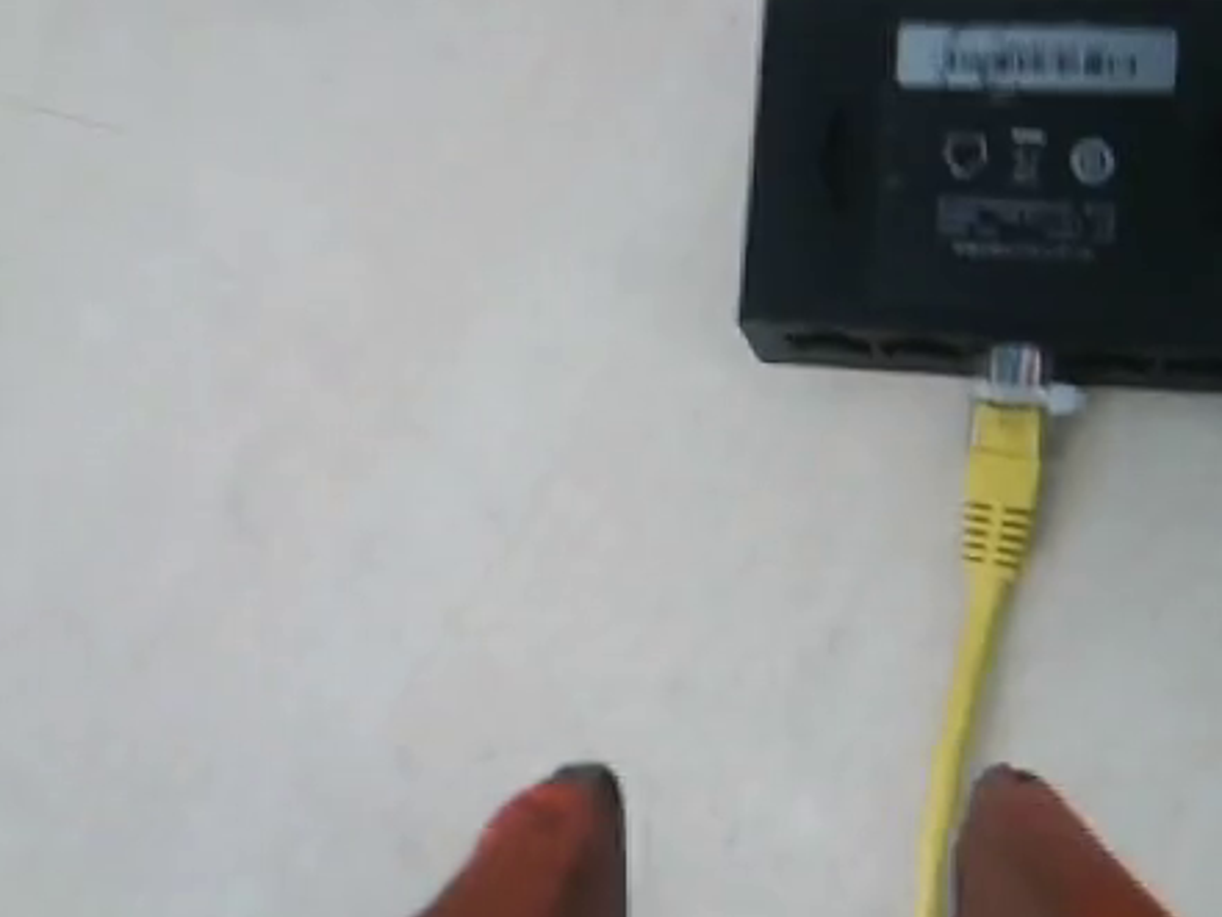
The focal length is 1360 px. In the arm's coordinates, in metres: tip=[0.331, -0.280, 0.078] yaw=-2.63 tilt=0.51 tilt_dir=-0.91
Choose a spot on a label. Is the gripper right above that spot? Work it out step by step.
Label: pixel (943, 56)
Where the gripper would land: (849, 795)
Error right in the image: about 0.016 m
Error up in the image: about 0.108 m
Image right, in the arm's axes = (cos(yaw), sin(yaw)) = (cos(-2.63), sin(-2.63)) = (-0.872, -0.490)
Image up, in the arm's axes = (-sin(yaw), cos(yaw)) = (0.490, -0.872)
Move = error right * image right + error up * image up = 0.016 * (-0.872, -0.490) + 0.108 * (0.490, -0.872) = (0.039, -0.102) m
Goal = tip + move = (0.331, -0.280) + (0.039, -0.102) = (0.370, -0.382) m
Length of the move = sqrt(0.039^2 + (-0.102)^2) = 0.109 m
Lined up (within 0.02 m)? 0.109 >= 0.02, so no
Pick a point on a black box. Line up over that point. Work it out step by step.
Black box: pixel (1065, 173)
Where the gripper would land: (849, 795)
Error right in the image: about 0.033 m
Error up in the image: about 0.089 m
Image right, in the arm's axes = (cos(yaw), sin(yaw)) = (cos(-2.63), sin(-2.63)) = (-0.872, -0.490)
Image up, in the arm's axes = (-sin(yaw), cos(yaw)) = (0.490, -0.872)
Move = error right * image right + error up * image up = 0.033 * (-0.872, -0.490) + 0.089 * (0.490, -0.872) = (0.015, -0.094) m
Goal = tip + move = (0.331, -0.280) + (0.015, -0.094) = (0.346, -0.374) m
Length of the move = sqrt(0.015^2 + (-0.094)^2) = 0.095 m
Lined up before the move (within 0.02 m)? 0.095 >= 0.02, so no
